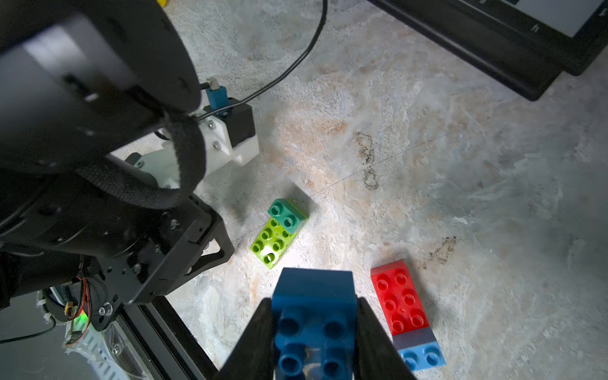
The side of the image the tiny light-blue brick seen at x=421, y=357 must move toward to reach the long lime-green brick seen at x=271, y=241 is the left.
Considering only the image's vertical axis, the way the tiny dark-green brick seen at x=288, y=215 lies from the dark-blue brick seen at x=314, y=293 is up.
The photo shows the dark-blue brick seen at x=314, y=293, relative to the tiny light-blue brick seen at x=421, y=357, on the left.
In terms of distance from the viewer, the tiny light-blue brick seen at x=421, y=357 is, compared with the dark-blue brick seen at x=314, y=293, farther.
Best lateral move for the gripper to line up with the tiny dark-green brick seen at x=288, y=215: left.
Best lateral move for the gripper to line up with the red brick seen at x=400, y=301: right.
